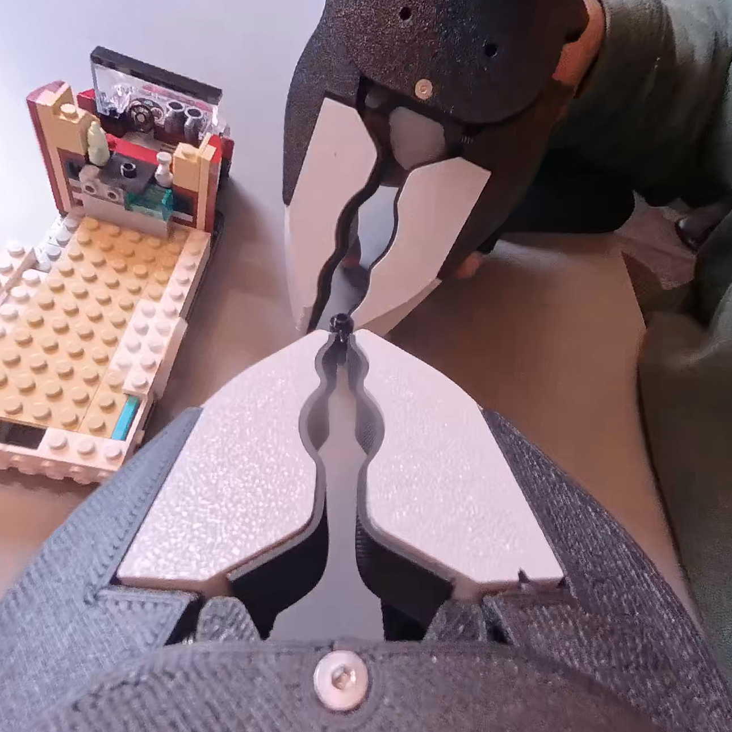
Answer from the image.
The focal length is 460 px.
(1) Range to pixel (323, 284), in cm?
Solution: 18.9 cm
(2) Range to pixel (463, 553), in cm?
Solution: 6.8 cm
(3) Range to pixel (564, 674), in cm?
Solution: 5.2 cm
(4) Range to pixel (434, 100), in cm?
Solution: 15.5 cm
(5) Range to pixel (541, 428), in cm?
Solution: 23.0 cm
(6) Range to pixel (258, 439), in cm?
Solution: 8.7 cm
